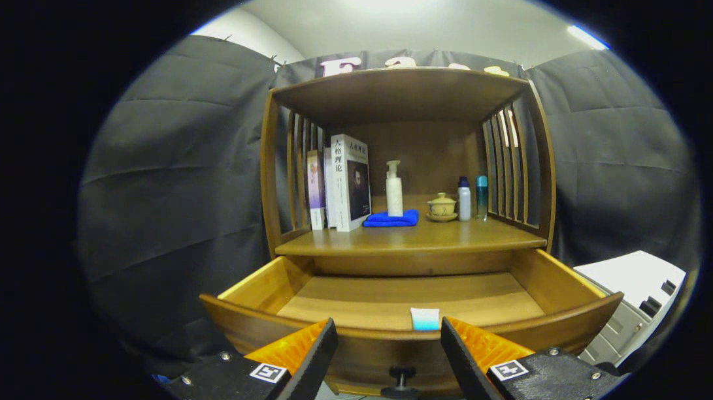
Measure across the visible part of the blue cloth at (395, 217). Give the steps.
Physical span ≈ 13.1 cm
Edge pixels: (366, 218), (417, 217)
Span in pixels = √((417 - 366)² + (218 - 217)²) = 51 px
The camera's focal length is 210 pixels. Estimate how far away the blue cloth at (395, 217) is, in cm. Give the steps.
Distance = focal length × physical span / span in pixels = 210 × 13.1 / 51 = 53.9 cm
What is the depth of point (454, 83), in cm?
32.5
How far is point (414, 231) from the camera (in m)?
0.459
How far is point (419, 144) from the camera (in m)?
0.627
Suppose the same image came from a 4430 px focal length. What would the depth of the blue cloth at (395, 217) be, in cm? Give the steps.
Distance = focal length × physical span / span in pixels = 4430 × 13.1 / 51 = 1137.9 cm
